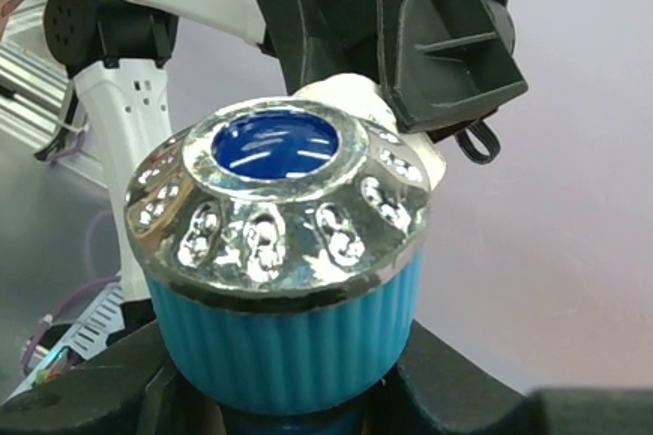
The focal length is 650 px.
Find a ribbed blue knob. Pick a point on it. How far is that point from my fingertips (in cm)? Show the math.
Where the fingertips would meet: at (293, 284), depth ~ 14.9 cm
Ribbed blue knob: at (279, 198), depth ~ 6.9 cm
Ahead = object depth - fingertip depth = 6.9 - 14.9 = -8.0 cm
Right of the fingertips ~ 0.2 cm
Down from the fingertips ~ -2.0 cm
Straight-line distance = sqrt(ahead**2 + right**2 + down**2) = sqrt((-8.0)**2 + 0.2**2 + (-2.0)**2) = 8.2 cm
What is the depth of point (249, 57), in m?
0.750
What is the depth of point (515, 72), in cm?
23.8
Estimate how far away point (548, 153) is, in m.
0.734
